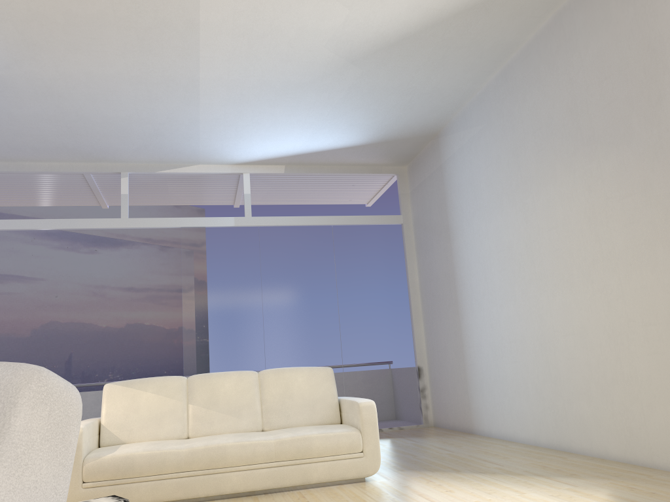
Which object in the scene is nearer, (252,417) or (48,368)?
(252,417)

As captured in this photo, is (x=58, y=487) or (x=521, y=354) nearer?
(x=58, y=487)

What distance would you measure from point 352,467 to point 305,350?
333cm

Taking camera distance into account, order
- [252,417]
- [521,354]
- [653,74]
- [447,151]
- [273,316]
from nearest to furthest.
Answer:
1. [653,74]
2. [252,417]
3. [521,354]
4. [447,151]
5. [273,316]

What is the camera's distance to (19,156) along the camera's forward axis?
6929 millimetres

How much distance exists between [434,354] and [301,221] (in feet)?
8.09

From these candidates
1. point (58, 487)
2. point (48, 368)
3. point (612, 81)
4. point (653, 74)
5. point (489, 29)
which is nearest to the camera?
point (58, 487)

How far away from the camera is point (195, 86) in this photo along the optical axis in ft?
18.4

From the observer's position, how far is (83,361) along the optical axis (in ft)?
38.2

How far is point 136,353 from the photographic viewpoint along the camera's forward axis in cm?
1264

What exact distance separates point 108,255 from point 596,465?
10861 mm

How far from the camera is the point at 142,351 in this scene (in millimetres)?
12765

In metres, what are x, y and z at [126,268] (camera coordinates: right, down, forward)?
(-4.61, 0.40, 12.83)

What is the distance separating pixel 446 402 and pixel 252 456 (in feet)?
12.2

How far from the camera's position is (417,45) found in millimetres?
5174

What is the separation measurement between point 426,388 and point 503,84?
4003mm

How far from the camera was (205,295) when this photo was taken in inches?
288

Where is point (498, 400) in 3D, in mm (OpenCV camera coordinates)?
(1664, 1517, 5889)

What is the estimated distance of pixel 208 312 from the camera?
727 centimetres

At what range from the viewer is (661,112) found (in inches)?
148

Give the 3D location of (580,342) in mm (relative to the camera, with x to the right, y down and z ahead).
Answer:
(1949, 726, 4615)

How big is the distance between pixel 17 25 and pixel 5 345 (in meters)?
7.83

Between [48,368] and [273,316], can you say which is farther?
[48,368]
